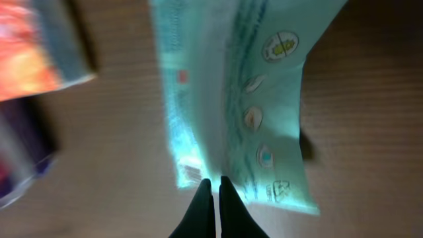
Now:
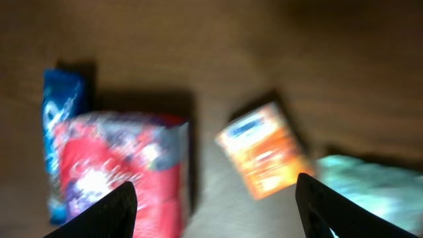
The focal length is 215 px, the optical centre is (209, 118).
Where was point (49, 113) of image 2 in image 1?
out of view
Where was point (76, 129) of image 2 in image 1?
out of view
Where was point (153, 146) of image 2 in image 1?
out of view
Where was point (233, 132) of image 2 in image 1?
out of view
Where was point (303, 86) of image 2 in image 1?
out of view
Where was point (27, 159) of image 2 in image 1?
out of view
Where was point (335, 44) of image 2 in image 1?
out of view
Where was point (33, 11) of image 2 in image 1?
out of view
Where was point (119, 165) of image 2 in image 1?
out of view
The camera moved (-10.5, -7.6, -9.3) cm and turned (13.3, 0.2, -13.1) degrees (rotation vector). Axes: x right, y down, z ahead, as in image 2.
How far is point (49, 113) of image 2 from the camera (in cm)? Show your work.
Same point in image 1: out of view, so can't triangulate
Depth ≈ 23.1 cm
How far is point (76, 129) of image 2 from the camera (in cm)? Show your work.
Same point in image 1: out of view, so can't triangulate
Depth ≈ 20.0 cm
